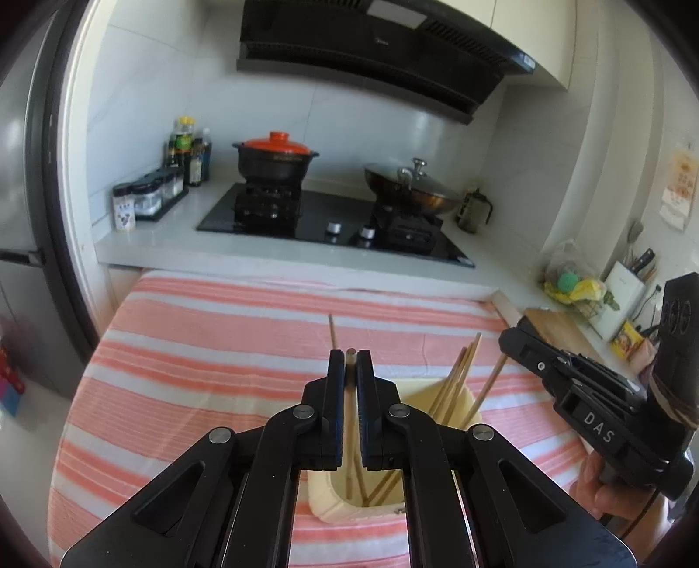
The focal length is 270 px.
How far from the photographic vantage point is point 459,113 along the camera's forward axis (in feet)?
2.618

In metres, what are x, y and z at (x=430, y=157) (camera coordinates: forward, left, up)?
(0.981, -0.341, 0.542)

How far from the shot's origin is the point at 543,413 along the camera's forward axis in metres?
0.386

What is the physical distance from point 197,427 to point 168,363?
0.366ft

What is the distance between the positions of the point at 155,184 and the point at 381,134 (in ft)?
2.625

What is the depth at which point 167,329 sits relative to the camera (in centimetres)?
36.3

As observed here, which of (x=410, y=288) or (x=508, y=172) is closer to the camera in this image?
(x=410, y=288)

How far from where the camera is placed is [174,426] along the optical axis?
0.248 m

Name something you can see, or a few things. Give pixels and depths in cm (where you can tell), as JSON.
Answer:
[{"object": "wooden chopstick", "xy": [351, 418]}, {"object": "black hob", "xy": [331, 227], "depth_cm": 64.3}, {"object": "red-lidded clay pot", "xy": [275, 161], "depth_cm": 61.3}, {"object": "cream rectangular holder", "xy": [331, 511], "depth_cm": 17.1}, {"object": "lidded wok", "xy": [411, 183]}]

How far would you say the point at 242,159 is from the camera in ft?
2.042

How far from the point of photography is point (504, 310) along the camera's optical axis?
62.6cm

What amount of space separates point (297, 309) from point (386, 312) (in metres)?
0.179

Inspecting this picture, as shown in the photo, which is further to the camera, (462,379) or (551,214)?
(551,214)

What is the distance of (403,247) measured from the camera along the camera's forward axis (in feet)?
2.296

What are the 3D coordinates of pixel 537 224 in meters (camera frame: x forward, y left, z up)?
(0.740, -0.653, 0.221)

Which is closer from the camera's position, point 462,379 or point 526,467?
point 526,467

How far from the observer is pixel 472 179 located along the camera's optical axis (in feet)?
3.449

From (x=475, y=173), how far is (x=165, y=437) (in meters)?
1.331
